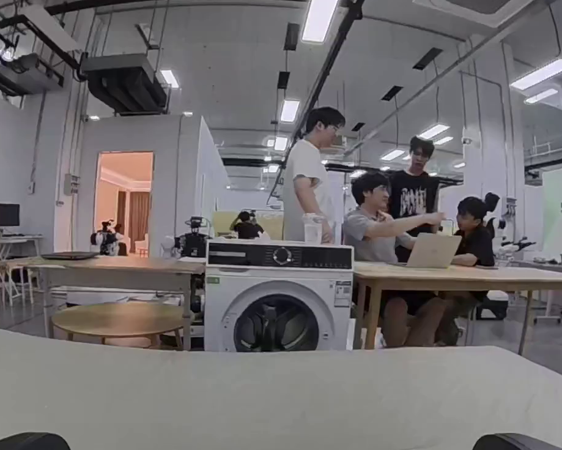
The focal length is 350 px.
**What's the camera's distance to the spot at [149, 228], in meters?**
The depth of the spot at [149, 228] is 6.05 m.

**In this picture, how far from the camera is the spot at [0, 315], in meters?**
The camera is separated from the spot at [0, 315] by 2.69 m.

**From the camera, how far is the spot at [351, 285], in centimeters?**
The distance from the camera to the spot at [351, 285] is 136 cm.

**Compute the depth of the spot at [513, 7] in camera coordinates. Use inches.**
The camera is separated from the spot at [513, 7] by 99 in.

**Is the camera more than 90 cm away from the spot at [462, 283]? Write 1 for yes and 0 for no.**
1

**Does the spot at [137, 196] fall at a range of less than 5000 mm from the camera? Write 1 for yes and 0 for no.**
0

